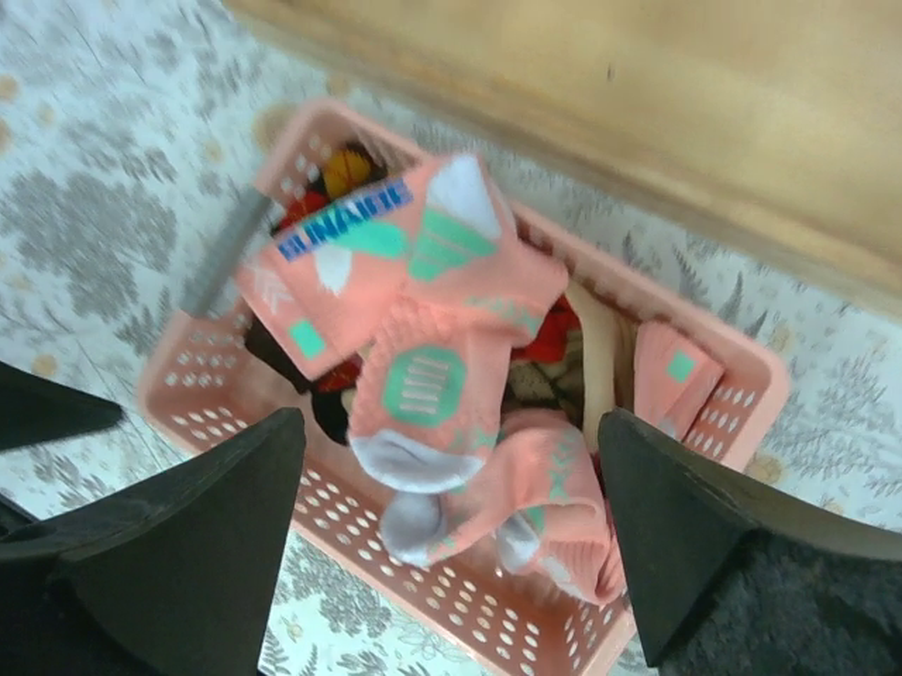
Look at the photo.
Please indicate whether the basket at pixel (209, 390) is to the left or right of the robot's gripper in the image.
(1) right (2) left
2
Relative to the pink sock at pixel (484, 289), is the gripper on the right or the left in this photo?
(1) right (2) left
2
